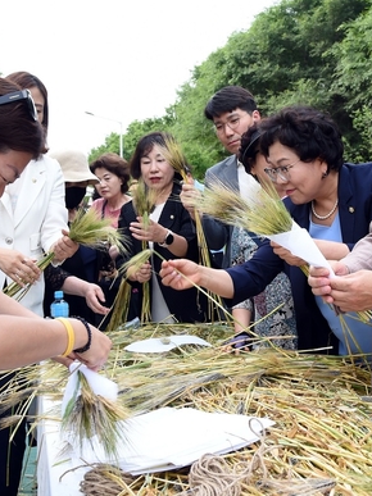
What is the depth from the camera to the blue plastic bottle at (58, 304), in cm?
309.1
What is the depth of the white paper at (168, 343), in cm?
272.3
